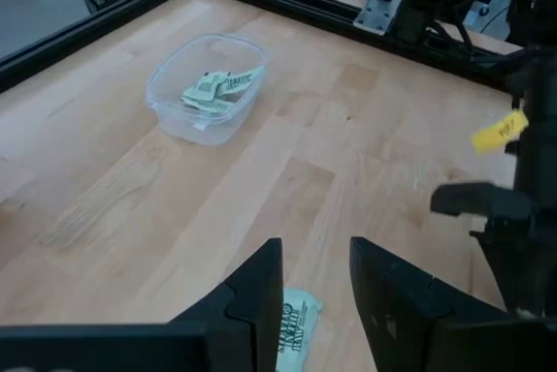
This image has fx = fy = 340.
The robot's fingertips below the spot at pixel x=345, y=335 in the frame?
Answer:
No.
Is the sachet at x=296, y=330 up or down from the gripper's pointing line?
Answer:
Down.
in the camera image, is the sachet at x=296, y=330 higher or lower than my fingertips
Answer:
Lower.
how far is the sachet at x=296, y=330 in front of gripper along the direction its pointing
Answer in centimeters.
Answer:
8.8cm.
